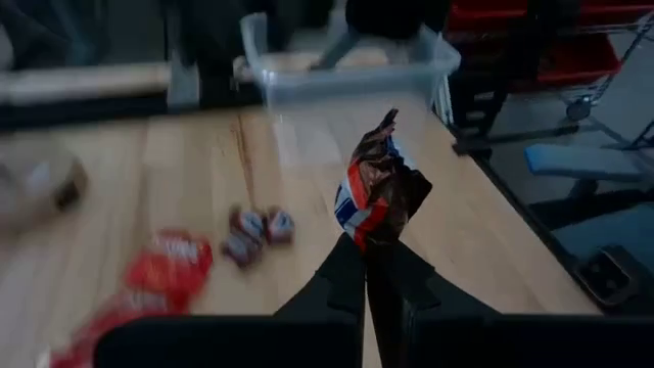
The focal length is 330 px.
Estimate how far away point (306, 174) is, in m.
0.466
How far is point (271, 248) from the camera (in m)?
0.376
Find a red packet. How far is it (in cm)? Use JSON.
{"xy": [169, 269], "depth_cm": 33.8}
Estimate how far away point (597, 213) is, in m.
0.708
